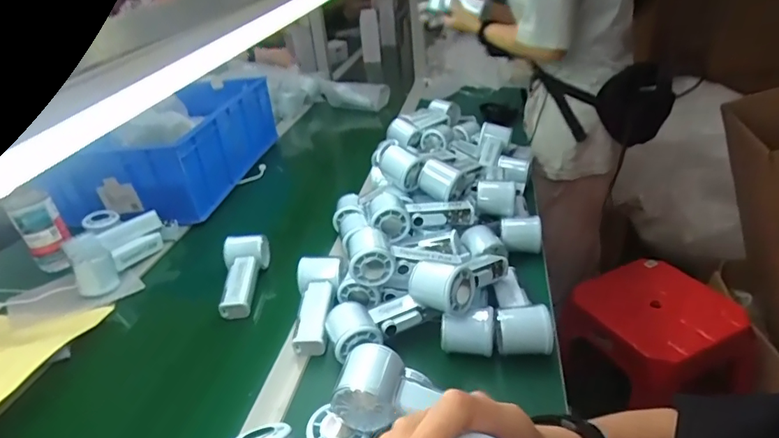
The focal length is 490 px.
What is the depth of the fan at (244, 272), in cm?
72.2
